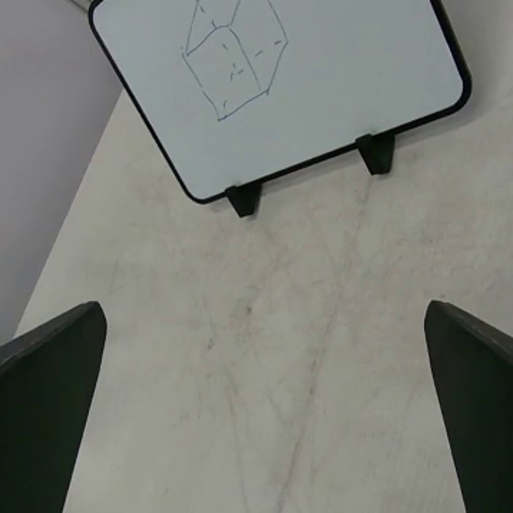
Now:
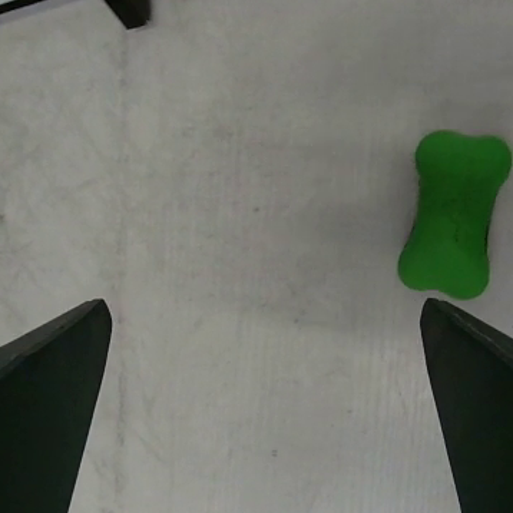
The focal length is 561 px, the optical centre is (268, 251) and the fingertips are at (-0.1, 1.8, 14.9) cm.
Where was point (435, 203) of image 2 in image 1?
out of view
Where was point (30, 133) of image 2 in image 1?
[288, 250]
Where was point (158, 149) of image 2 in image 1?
[375, 255]
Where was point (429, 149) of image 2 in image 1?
out of view
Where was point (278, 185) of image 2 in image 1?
[463, 276]
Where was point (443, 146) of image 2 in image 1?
out of view
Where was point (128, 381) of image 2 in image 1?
[302, 448]
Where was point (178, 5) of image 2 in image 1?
[410, 162]
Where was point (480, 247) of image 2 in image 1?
out of view
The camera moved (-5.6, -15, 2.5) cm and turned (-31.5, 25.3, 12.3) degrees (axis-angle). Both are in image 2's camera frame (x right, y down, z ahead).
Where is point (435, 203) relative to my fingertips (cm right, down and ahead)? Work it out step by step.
Match in image 1: out of view, so can't triangulate
Estimated depth ≈ 24.9 cm
Right of the camera = (x - centre x) * depth / focal length = (435 - 268) * 24.9 / 561 = 7.4 cm
Down from the camera = (y - centre y) * depth / focal length = (203 - 251) * 24.9 / 561 = -2.1 cm
From the fingertips = (right, down, depth) - fingertips = (7.4, -2.1, 24.9) - (-0.1, 1.8, 14.9) = (7.5, -3.9, 10.0) cm
Would closing now pinch that exact spot? no
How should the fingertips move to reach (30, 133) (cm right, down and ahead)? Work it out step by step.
Match in image 1: (288, 250)
Lens distortion: small
With the camera's turn undone = (288, 250) rotated by (31.5, -25.3, -12.3) degrees = (-42, -89)
Shift in y = -89 - 133 = -222 px
Pixels from centre = -89 - 251 = -340 px
Depth = (focal length * move down - pixels from centre * move ahead) / shift = (561 * (-15) - (-340) * 2.5) / (-222) = (-8415 - (-850)) / (-222) = -7565 / (-222) = 34.1 cm
Right of the camera = (x - centre x) * depth / focal length = (30 - 268) * 34.1 / 561 = -14.5 cm
Down from the camera = (y - centre y) * depth / focal length = (133 - 251) * 34.1 / 561 = -7.2 cm
From the fingertips = (right, down, depth) - fingertips = (-14.5, -7.2, 34.1) - (-0.1, 1.8, 14.9) = (-14.4, -9.0, 19.2) cm
Would closing now pinch that exact spot? no
